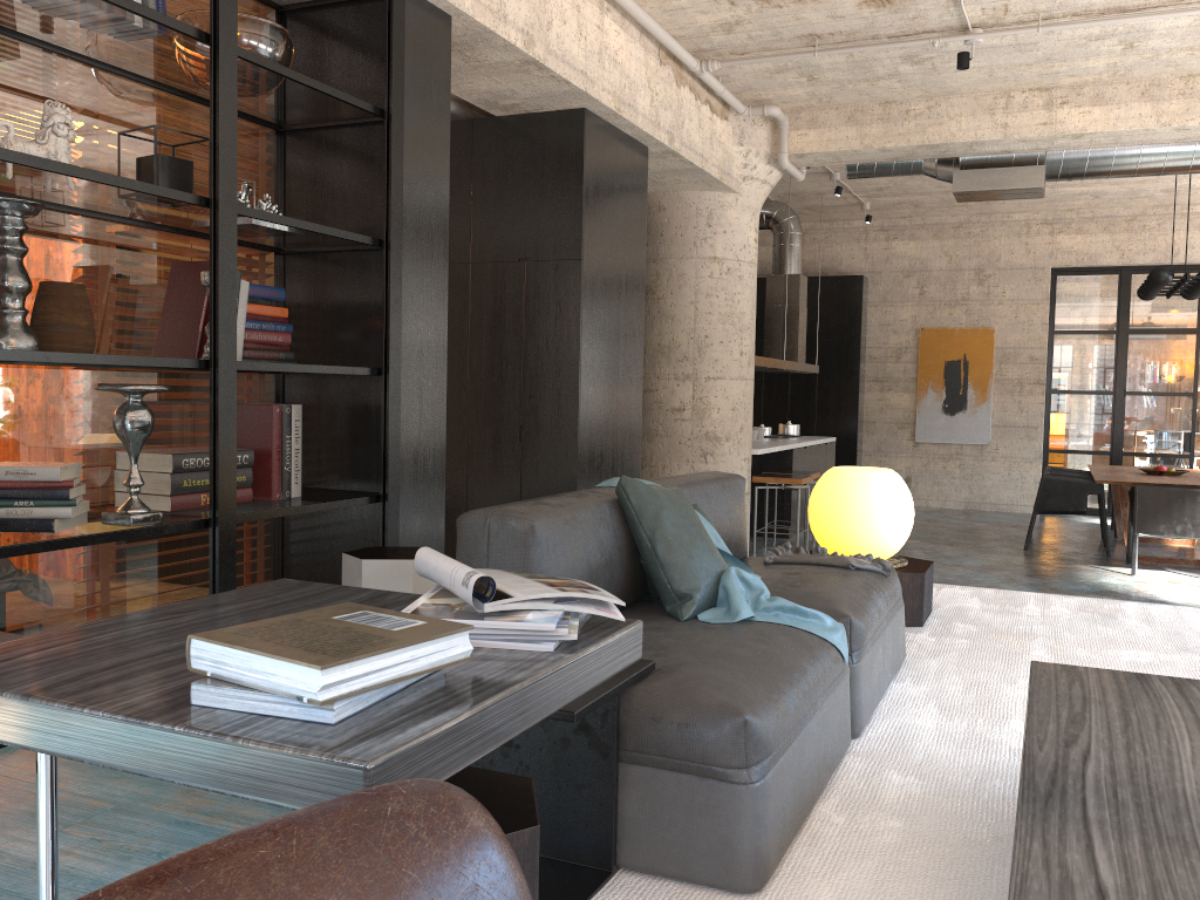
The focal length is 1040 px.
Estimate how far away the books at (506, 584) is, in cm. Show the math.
Edge pixels: (415, 571), (621, 616)
Physical span ~ 37.1 cm
Span in the image = sqrt((621 - 415)**2 + (616 - 571)**2) = 211 px
Distance = focal length * physical span / span in the image = 1040 * 37.1 / 211 = 182.9 cm
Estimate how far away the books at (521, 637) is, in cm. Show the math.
Edge pixels: (470, 638), (587, 620)
Physical span ~ 20.1 cm
Span in the image = sqrt((587 - 470)**2 + (638 - 620)**2) = 118 px
Distance = focal length * physical span / span in the image = 1040 * 20.1 / 118 = 177.2 cm
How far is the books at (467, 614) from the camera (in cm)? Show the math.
Edge pixels: (421, 596), (566, 624)
Physical span ~ 25.1 cm
Span in the image = sqrt((566 - 421)**2 + (624 - 596)**2) = 148 px
Distance = focal length * physical span / span in the image = 1040 * 25.1 / 148 = 176.4 cm
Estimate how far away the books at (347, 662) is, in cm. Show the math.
Edge pixels: (191, 693), (468, 635)
Physical span ~ 37.7 cm
Span in the image = sqrt((468 - 191)**2 + (693 - 635)**2) = 283 px
Distance = focal length * physical span / span in the image = 1040 * 37.7 / 283 = 138.5 cm
